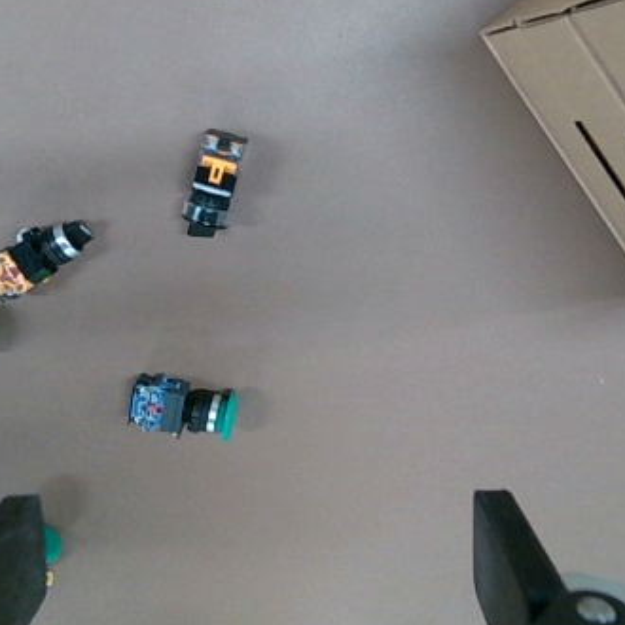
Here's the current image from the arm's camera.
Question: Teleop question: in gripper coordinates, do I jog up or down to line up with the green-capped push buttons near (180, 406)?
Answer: Down.

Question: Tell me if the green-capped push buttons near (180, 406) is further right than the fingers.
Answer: no

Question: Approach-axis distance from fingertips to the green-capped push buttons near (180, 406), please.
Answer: 37.4 centimeters.

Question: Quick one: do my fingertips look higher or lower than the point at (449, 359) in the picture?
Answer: Lower.

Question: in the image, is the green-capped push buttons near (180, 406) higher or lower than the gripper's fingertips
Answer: Higher.

